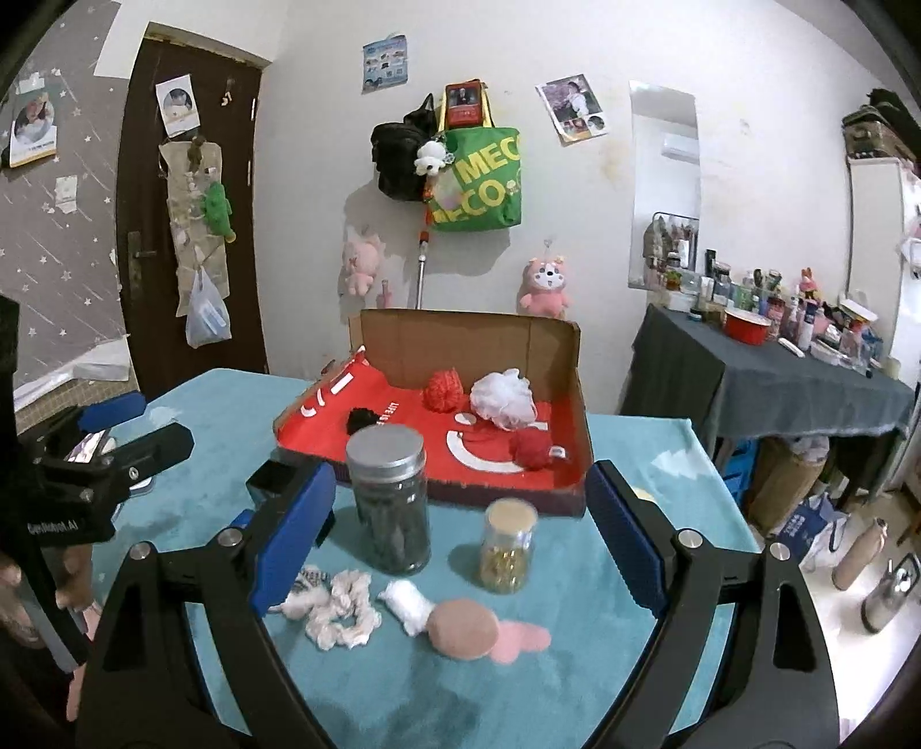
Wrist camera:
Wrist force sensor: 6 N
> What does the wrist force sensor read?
6 N
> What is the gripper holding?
nothing
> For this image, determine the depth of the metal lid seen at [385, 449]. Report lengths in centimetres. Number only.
24.1
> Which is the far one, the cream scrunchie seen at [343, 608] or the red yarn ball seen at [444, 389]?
red yarn ball
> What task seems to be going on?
Small items on a table seem to be being sorted into an open box with grippers.
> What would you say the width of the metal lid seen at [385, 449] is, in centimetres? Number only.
5.6
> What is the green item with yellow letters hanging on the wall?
a tote bag
